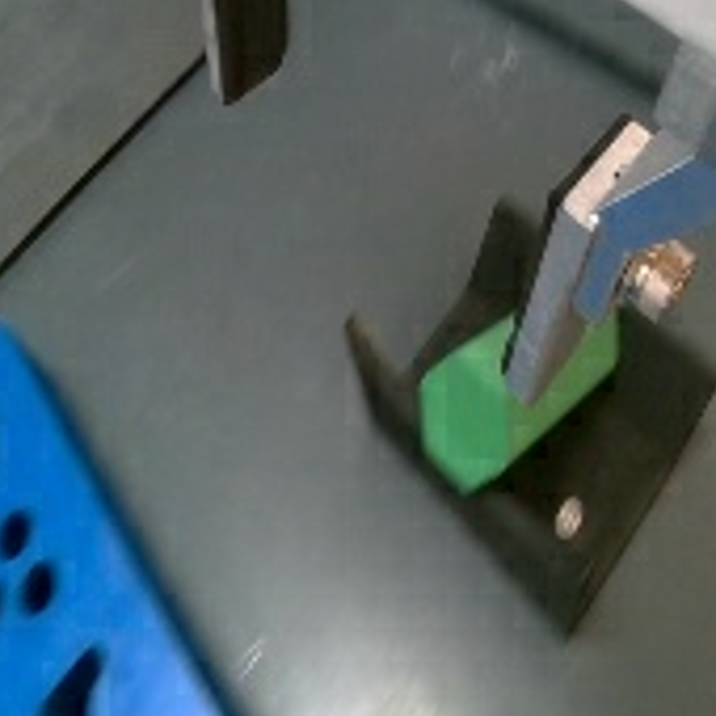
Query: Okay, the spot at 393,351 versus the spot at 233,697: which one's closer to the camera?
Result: The spot at 233,697
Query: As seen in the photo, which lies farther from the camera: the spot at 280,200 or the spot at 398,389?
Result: The spot at 280,200
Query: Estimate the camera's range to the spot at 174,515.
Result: 34.6 cm
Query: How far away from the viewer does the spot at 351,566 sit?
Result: 32.0 cm
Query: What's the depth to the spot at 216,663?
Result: 31.3 cm
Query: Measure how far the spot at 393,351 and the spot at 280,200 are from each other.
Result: 11.4 cm
